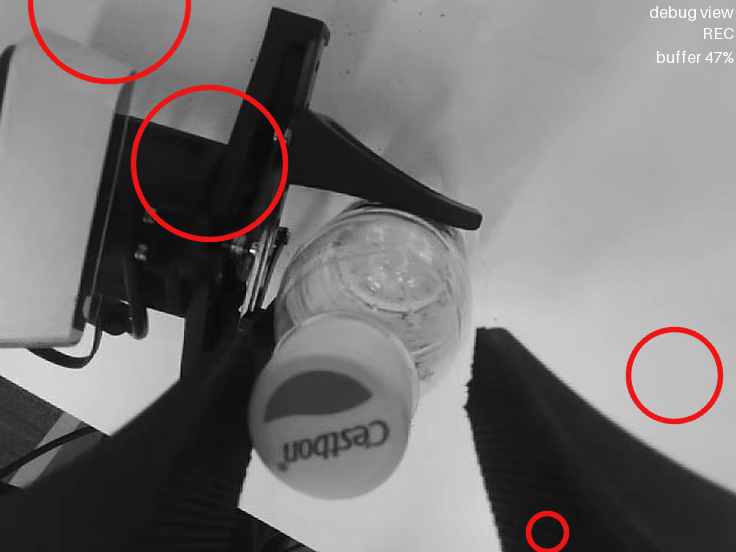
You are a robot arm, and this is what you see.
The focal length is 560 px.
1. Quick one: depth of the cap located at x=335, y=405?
Depth: 10.7 cm.
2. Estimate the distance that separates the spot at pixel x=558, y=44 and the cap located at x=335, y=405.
22.1 cm
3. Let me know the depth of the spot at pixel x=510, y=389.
The camera is 9.3 cm from the spot at pixel x=510, y=389.
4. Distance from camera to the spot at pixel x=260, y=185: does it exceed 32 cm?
No.
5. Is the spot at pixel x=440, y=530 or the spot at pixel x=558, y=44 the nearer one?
Should be the spot at pixel x=558, y=44.
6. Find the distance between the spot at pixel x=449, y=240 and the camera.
Maybe 20.3 cm.
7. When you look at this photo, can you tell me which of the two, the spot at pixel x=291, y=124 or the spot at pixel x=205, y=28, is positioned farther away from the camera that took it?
The spot at pixel x=205, y=28, it's more distant.
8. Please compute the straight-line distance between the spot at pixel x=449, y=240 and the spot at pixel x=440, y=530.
I get 20.6 cm.
